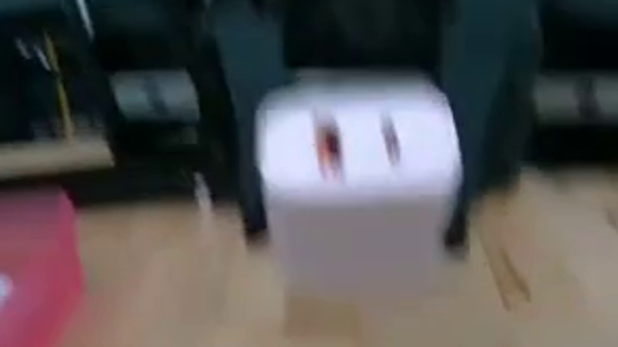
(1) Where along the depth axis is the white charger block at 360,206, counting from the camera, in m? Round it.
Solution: Around 0.15 m
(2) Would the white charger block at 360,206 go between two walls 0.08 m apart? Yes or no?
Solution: Yes
